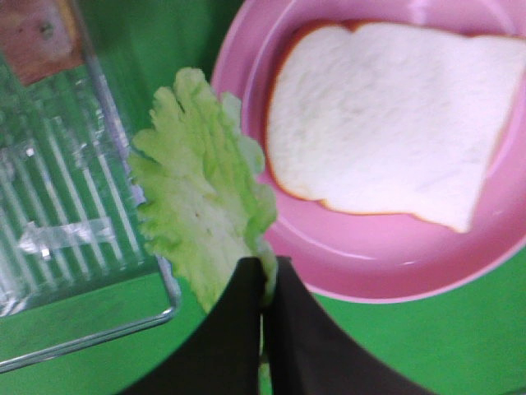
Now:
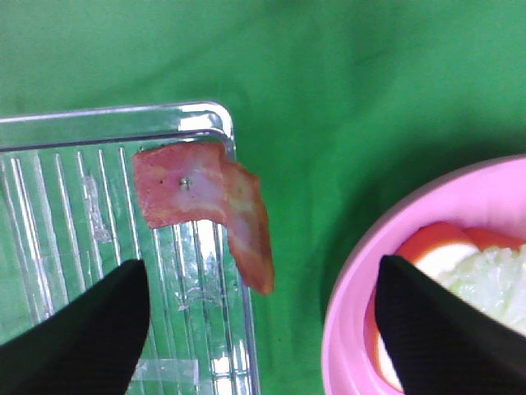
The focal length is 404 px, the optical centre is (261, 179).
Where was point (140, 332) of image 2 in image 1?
on the gripper
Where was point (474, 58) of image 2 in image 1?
out of view
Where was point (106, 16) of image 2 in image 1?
out of view
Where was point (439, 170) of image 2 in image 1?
out of view
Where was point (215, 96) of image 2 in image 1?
out of view
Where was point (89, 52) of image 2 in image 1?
out of view
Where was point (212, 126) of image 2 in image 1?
out of view
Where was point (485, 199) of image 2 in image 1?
out of view
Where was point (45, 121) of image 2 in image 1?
out of view
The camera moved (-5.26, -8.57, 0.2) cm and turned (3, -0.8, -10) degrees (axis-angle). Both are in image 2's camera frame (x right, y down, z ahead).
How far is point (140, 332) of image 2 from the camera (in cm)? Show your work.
Match in image 1: it moves with the camera, so can't triangulate
Estimated depth ≈ 11.1 cm
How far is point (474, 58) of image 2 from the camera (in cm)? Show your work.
Match in image 1: out of view, so can't triangulate
Estimated depth ≈ 20.8 cm
